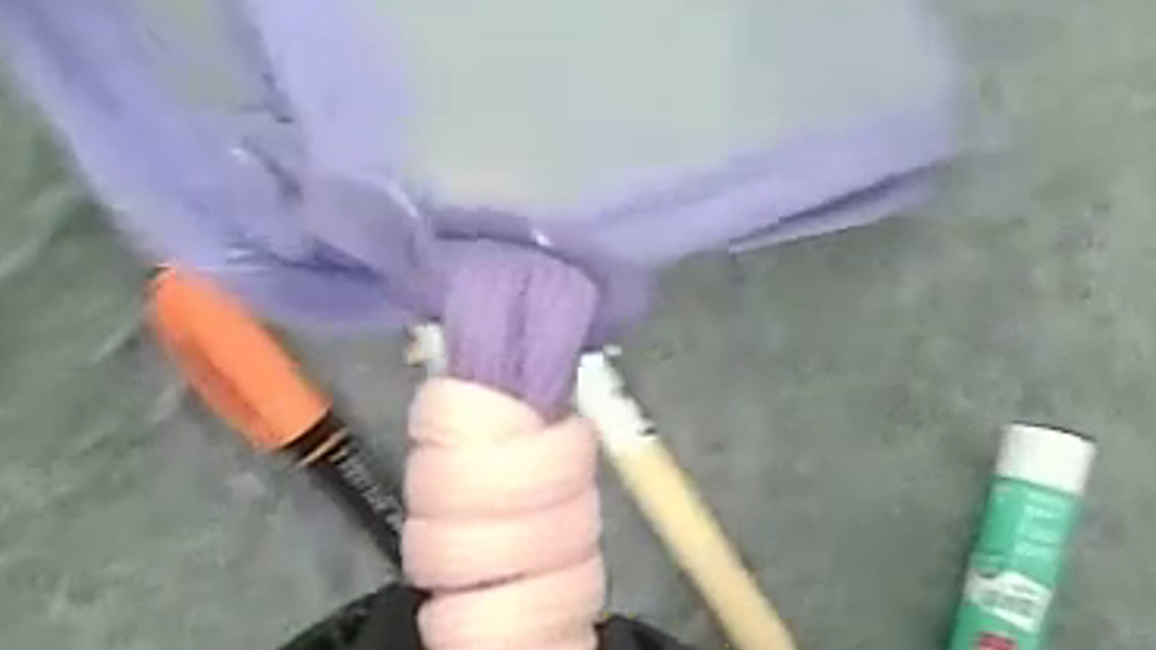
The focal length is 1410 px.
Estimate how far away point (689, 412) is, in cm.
31.7
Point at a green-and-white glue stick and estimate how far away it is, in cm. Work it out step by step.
Position in the image: (1006, 601)
Edge pixels: (963, 593), (1048, 614)
Apparent size = sqrt((1048 - 963)^2 + (614 - 593)^2) = 88 px
Real size: about 1.9 cm
Depth = focal length * real size / apparent size = 1410 * 1.9 / 88 = 30.4 cm
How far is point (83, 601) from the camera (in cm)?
27.9
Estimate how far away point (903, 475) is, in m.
0.332
